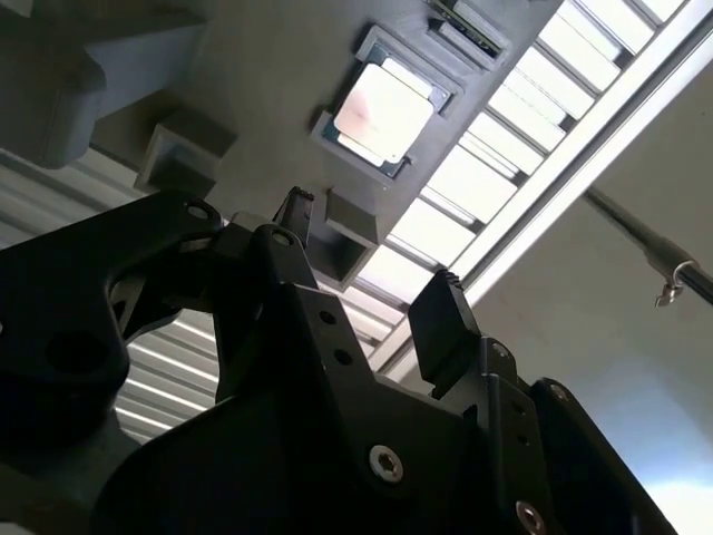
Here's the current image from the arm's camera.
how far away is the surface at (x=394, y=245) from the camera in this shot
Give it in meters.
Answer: around 0.297 m
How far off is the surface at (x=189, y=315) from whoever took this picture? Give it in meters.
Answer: around 0.325 m
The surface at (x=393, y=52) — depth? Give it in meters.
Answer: around 0.219 m
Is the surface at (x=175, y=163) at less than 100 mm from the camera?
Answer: no
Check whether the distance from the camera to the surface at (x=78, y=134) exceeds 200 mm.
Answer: no
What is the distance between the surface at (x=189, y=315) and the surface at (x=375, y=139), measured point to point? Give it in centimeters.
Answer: around 19.1 cm
